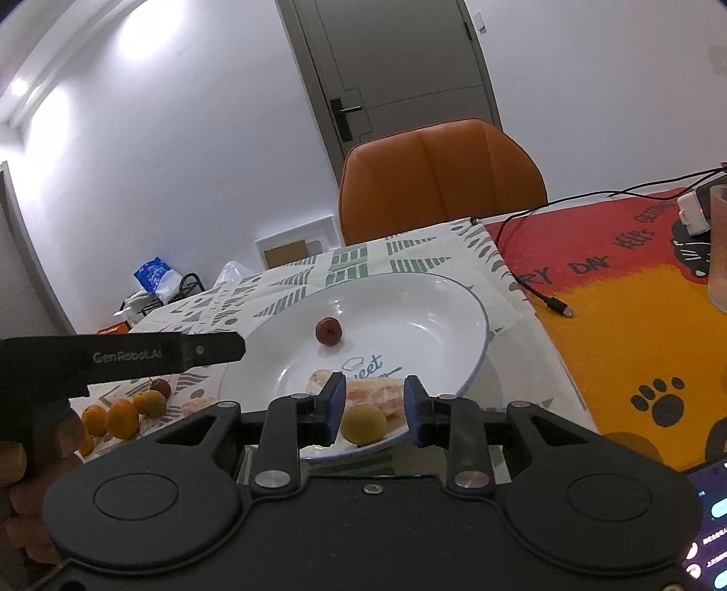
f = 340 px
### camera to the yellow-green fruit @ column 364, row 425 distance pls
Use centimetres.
Estimated at 19 centimetres.

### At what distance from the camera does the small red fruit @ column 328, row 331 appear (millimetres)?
Estimated at 305 millimetres.

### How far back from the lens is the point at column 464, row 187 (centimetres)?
Looks like 76 centimetres.

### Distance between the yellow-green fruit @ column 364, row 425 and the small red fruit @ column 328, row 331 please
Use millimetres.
Around 129 millimetres, point to point.

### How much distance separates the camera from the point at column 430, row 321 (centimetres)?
Roughly 28 centimetres.

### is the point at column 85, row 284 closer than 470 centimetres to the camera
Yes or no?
Yes

